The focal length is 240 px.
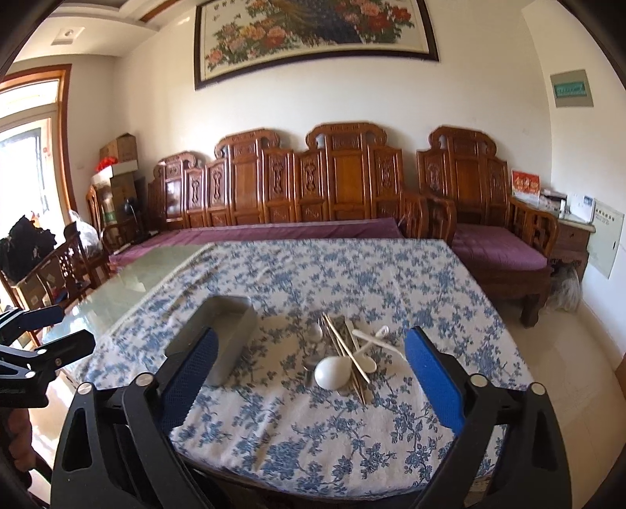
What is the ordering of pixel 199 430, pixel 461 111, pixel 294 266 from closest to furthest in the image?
pixel 199 430
pixel 294 266
pixel 461 111

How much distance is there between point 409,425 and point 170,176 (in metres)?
2.214

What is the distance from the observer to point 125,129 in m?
1.617

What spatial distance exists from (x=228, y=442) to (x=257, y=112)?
1806 mm

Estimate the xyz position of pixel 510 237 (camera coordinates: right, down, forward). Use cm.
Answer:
(117.3, -15.8, 105.5)

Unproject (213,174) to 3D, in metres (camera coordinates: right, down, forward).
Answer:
(-0.749, -0.680, 1.638)

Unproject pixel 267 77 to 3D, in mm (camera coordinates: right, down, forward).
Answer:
(-317, -1324, 1314)

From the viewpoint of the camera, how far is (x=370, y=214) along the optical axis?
147.9 cm

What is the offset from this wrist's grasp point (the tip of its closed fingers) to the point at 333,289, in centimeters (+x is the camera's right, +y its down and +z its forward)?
(5.4, 2.7, 48.3)

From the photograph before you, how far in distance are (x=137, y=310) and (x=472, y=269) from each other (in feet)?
4.138

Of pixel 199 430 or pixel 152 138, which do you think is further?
pixel 152 138

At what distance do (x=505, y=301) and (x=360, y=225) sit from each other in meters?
0.939

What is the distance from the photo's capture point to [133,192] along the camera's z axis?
171.0 centimetres

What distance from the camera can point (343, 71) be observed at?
1218mm

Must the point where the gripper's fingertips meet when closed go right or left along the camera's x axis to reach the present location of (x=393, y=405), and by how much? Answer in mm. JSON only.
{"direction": "right", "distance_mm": 121}

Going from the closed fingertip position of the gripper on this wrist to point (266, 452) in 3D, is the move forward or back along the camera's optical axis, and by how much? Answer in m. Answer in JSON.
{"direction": "forward", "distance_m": 0.121}

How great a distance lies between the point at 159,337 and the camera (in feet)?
1.541

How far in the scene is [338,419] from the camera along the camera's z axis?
295mm

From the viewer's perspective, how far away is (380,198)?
143.7 centimetres

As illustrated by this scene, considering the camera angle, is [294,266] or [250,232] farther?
[250,232]

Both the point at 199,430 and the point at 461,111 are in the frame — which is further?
the point at 461,111

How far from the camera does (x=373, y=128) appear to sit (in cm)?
132.0

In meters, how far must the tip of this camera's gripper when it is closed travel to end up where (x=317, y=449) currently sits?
0.245

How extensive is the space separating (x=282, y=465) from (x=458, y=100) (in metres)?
1.936

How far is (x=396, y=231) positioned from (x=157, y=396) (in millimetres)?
1302

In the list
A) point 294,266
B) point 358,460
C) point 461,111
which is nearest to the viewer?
point 358,460

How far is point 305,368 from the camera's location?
39.1 centimetres
